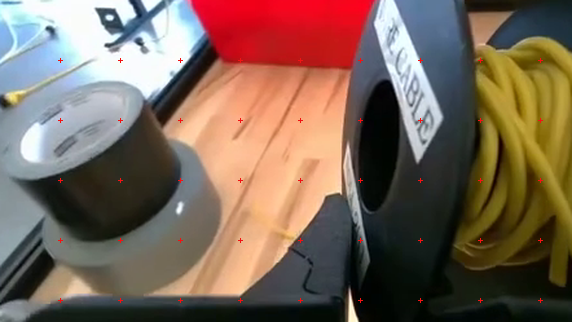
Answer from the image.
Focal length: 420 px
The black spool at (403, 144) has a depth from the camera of 69 mm.
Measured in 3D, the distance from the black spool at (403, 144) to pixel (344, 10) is 399 mm.
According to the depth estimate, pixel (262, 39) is 516 mm from the camera.
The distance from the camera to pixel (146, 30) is 2845 mm.
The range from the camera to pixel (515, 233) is 77 mm.
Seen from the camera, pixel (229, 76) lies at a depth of 552 mm.
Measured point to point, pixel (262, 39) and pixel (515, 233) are 474 mm apart.
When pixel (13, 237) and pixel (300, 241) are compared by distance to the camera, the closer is pixel (300, 241).
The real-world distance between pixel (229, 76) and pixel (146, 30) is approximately 2572 mm.
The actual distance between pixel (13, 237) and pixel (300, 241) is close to 1897 mm.
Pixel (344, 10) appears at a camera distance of 434 mm.
